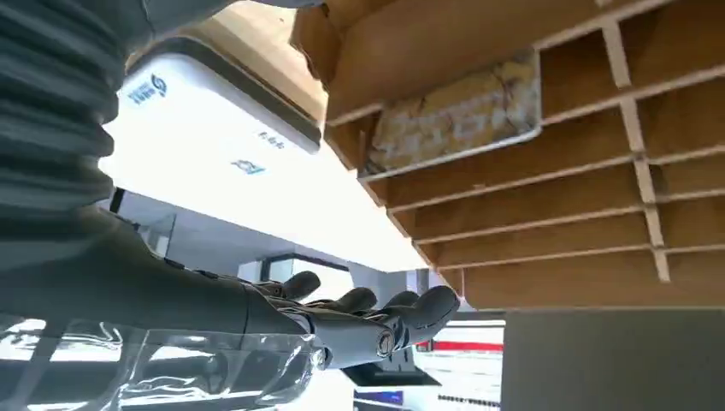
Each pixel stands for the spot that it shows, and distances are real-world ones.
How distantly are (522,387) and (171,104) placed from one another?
0.326 metres

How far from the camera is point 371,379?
1390 millimetres

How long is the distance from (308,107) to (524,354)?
10.22 inches

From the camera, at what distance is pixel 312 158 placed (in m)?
0.291

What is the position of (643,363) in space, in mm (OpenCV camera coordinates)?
(196, 109, 257)

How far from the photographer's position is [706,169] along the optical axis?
12.8 cm

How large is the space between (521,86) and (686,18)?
5.6 centimetres

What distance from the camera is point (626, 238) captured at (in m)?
0.158

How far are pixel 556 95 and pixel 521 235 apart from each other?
82 millimetres

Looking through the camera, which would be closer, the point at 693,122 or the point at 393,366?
the point at 693,122

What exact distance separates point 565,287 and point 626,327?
128mm

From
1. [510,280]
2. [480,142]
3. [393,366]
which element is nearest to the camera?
[480,142]

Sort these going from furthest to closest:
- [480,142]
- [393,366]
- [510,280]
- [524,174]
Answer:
[393,366] > [510,280] > [524,174] > [480,142]

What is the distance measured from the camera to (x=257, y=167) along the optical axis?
30.9cm

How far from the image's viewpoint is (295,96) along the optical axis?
269mm

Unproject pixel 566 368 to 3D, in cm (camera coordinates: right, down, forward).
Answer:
(15.4, 12.1, 27.8)

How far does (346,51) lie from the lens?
6.38 inches

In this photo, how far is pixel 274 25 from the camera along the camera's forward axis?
0.209m

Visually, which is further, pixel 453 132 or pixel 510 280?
pixel 510 280

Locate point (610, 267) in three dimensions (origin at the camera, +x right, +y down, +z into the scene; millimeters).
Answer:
(123, 29, 182)

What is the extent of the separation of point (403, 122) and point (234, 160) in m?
0.213

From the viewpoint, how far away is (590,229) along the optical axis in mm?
168

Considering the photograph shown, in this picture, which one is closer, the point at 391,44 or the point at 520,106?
the point at 520,106
